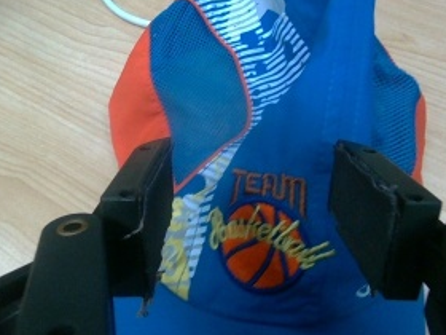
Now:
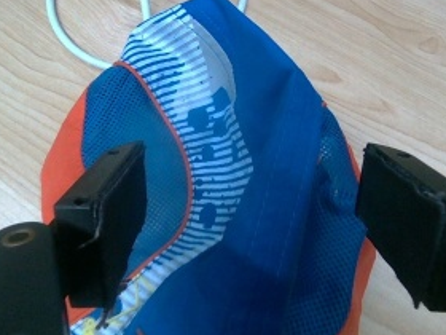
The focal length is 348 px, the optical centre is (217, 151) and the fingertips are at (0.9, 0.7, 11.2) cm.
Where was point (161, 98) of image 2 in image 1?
[216, 25]
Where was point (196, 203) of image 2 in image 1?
[256, 108]
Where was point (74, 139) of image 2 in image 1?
[142, 63]
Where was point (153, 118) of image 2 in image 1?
[211, 41]
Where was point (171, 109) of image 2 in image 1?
[225, 33]
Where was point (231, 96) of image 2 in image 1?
[280, 11]
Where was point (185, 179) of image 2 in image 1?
[243, 92]
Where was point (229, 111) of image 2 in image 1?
[278, 22]
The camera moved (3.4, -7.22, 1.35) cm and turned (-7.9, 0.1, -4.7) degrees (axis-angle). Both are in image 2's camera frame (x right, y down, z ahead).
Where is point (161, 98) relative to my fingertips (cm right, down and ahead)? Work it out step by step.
Match in image 1: (216, 25)
Lens distortion: small
Corrected for the turn = (216, 25) rotated by (7.9, -0.1, 4.7) degrees = (228, -32)
Disparity in y = -32 - 98 = -130 px
Pixels from centre = -32 - 151 = -183 px
Depth = (focal length * move down - pixels from centre * move ahead) / disparity = (348 * (-7.22) - (-183) * 1.35) / (-130) = (-2512.56 - (-247.05)) / (-130) = -2265.51 / (-130) = 17.4 cm
Right of the camera = (x - centre x) * depth / focal length = (161 - 217) * 17.4 / 348 = -2.8 cm
Down from the camera = (y - centre y) * depth / focal length = (98 - 151) * 17.4 / 348 = -2.6 cm
From the fingertips = (right, down, depth) - fingertips = (-2.8, -2.6, 17.4) - (0.9, 0.7, 11.2) = (-3.7, -3.3, 6.2) cm
If I closed now, would that point be between the fingertips? no
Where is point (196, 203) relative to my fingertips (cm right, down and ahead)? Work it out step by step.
Match in image 1: (256, 108)
Lens distortion: small
Corrected for the turn = (256, 108) rotated by (7.9, -0.1, 4.7) degrees = (262, 62)
Disparity in y = 62 - 203 = -141 px
Pixels from centre = 62 - 151 = -89 px
Depth = (focal length * move down - pixels from centre * move ahead) / disparity = (348 * (-7.22) - (-89) * 1.35) / (-141) = (-2512.56 - (-120.15)) / (-141) = -2392.41 / (-141) = 17.0 cm
Right of the camera = (x - centre x) * depth / focal length = (196 - 217) * 17.0 / 348 = -1.0 cm
Down from the camera = (y - centre y) * depth / focal length = (203 - 151) * 17.0 / 348 = 2.5 cm
From the fingertips = (right, down, depth) - fingertips = (-1.0, 2.5, 17.0) - (0.9, 0.7, 11.2) = (-1.9, 1.8, 5.8) cm
If I closed now, would that point be between the fingertips? no
